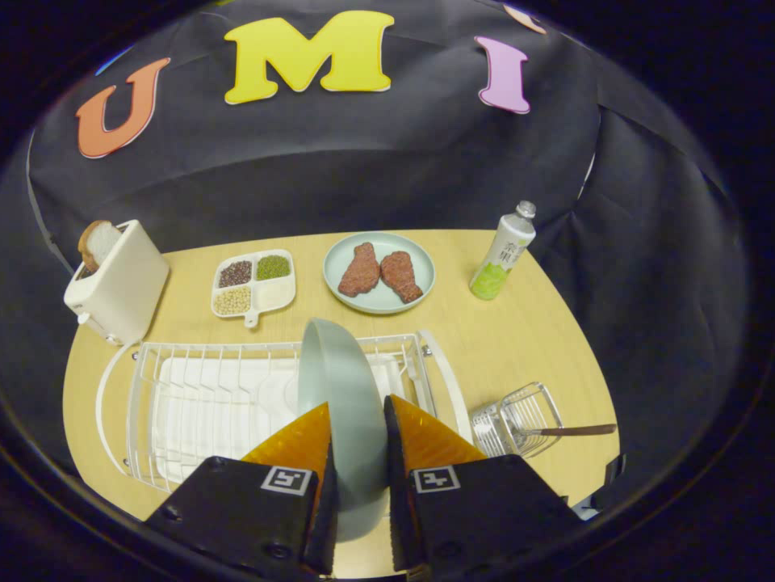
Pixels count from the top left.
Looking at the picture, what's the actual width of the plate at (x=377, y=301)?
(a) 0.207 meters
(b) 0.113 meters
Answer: a
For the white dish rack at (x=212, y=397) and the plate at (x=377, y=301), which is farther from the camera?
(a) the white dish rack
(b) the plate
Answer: b
